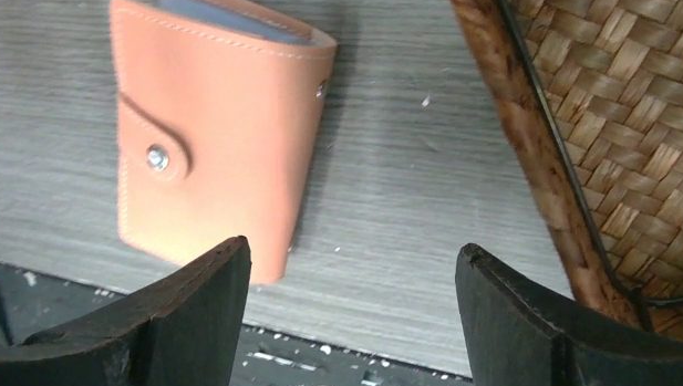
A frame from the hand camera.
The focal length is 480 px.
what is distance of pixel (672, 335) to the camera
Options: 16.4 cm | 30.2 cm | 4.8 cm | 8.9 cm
16.4 cm
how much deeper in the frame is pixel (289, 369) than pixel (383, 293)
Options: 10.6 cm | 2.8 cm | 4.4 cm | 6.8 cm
4.4 cm
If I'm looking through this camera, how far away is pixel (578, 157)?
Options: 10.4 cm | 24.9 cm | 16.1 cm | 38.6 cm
16.1 cm
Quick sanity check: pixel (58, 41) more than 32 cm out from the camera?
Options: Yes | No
No
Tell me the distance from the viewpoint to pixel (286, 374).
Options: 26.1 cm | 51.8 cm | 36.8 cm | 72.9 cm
26.1 cm
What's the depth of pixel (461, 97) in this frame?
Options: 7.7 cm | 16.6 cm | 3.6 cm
16.6 cm
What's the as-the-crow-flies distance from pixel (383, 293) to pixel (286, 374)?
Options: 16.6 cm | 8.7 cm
8.7 cm
